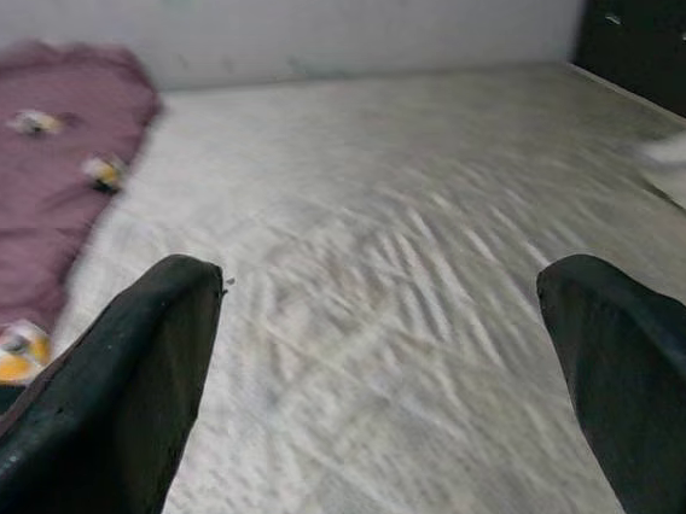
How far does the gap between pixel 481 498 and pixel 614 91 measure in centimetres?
117.8

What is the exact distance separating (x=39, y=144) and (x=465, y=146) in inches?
34.45

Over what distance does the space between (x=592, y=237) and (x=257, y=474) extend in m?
0.580

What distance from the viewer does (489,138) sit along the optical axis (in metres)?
1.034

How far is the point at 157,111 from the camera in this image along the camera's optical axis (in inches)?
46.82

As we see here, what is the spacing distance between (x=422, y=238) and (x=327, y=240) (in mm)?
143

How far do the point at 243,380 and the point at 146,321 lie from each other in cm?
49.5

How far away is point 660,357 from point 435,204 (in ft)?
2.524

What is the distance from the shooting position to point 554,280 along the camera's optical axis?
3.89 inches

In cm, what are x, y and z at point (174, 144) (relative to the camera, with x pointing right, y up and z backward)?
(-36.3, 24.4, -105.3)

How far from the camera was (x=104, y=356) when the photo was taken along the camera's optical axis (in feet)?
0.208

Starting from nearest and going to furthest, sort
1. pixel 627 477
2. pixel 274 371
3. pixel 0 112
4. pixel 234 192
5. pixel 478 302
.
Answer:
pixel 627 477 < pixel 274 371 < pixel 478 302 < pixel 234 192 < pixel 0 112

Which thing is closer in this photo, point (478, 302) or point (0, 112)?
point (478, 302)

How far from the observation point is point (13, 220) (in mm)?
780

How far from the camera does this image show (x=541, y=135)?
1.038m

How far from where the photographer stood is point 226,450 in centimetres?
47.6

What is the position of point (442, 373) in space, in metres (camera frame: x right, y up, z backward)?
(0.109, -0.127, -0.540)

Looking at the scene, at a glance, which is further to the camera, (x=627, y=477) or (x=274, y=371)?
(x=274, y=371)

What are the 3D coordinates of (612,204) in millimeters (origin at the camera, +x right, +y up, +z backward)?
(448, 87, -810)

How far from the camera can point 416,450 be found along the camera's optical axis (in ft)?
1.542

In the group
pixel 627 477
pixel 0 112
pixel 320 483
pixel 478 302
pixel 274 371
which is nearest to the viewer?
pixel 627 477

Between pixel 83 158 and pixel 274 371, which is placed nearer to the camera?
pixel 274 371

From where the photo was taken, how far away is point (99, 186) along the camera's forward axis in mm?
874
